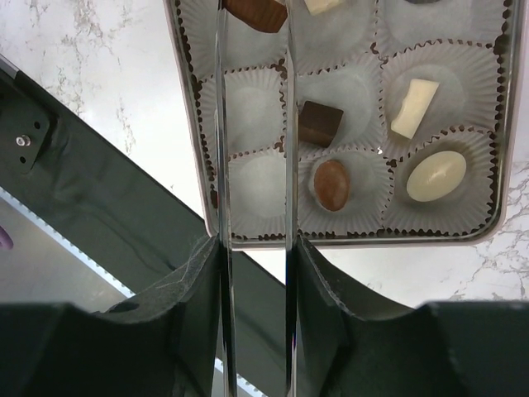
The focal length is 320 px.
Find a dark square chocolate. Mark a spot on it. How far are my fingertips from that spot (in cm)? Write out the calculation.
Where the fingertips would meet: at (258, 244), depth ≈ 14.9 cm
Dark square chocolate: at (319, 122), depth ≈ 21.2 cm
Forward = object depth - fingertip depth = 21.2 - 14.9 = 6.3 cm
Right of the fingertips ≈ 3.9 cm
Down from the fingertips ≈ -7.1 cm
Distance = √(forward² + right² + down²) = √(6.3² + 3.9² + (-7.1)²) = 10.3 cm
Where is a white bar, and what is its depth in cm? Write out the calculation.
Location: (415, 108)
Edge pixels: (402, 101), (425, 111)
Span in the image = √((425 - 402)² + (111 - 101)²) = 25 px
Actual span ≈ 1.5 cm
Depth = focal length × actual span / span in the image = 320 × 1.5 / 25 = 19.2 cm
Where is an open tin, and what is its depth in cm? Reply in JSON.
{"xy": [355, 241], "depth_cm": 21.4}
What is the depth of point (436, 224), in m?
0.21
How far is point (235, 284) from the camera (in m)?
0.30
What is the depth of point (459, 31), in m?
0.18
